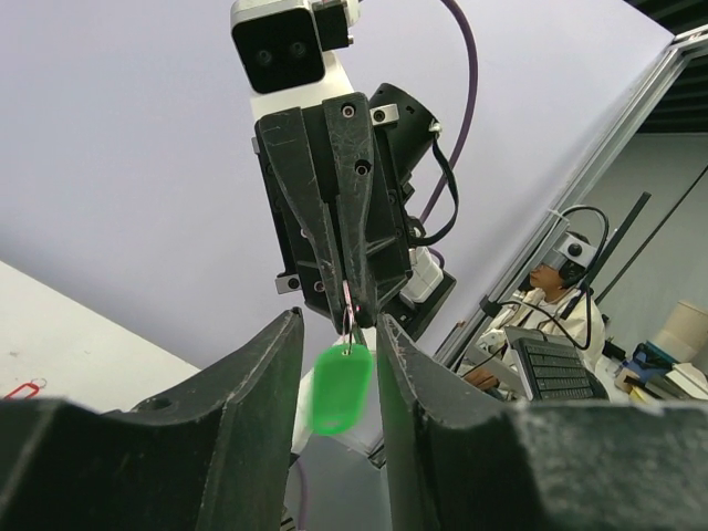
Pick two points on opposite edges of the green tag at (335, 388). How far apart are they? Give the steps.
Actual span ~ 1.9 cm
Opposite edges: (313, 387), (366, 391)
Span in the image = sqrt((366 - 313)**2 + (391 - 387)**2) = 53 px
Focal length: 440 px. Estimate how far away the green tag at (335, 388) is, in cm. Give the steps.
Depth = focal length * actual span / span in the image = 440 * 1.9 / 53 = 15.8 cm
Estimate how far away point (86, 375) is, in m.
0.671
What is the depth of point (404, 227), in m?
0.241
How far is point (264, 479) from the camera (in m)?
0.086
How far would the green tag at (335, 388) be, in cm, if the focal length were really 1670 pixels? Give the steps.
Depth = focal length * actual span / span in the image = 1670 * 1.9 / 53 = 59.9 cm
